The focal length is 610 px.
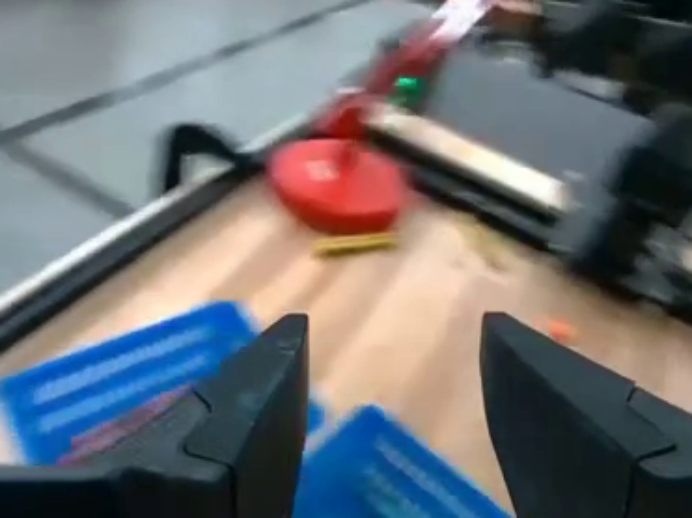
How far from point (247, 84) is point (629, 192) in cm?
243.7

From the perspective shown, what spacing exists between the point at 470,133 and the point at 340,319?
1.229 meters

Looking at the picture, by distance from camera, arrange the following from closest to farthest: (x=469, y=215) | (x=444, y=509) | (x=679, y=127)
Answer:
(x=444, y=509)
(x=679, y=127)
(x=469, y=215)

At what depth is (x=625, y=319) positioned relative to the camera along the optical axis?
0.604 m

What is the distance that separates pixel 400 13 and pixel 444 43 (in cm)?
388.2

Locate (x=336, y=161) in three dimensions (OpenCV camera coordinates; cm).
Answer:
(-1.0, -10.7, 65.3)

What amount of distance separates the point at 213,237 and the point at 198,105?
7.061ft

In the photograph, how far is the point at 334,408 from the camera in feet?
1.444

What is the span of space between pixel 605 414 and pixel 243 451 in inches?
1.60

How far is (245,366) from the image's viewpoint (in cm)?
8.3

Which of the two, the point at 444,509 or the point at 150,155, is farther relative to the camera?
the point at 150,155

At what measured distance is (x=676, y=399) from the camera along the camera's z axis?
1.752 feet

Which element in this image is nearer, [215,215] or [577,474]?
[577,474]

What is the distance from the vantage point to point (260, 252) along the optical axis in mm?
551

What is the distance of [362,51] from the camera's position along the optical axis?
3.472m

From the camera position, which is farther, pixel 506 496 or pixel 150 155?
pixel 150 155

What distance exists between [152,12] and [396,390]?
10.636ft

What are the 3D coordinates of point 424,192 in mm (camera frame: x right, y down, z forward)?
(90, -77, 695)

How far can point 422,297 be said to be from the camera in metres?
0.558

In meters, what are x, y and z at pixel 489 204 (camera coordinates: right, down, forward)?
(0.162, -0.063, 0.683)

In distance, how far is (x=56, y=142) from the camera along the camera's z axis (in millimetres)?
2092

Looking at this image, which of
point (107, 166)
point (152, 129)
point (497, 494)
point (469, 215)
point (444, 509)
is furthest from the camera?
point (152, 129)

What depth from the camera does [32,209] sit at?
1.792 metres
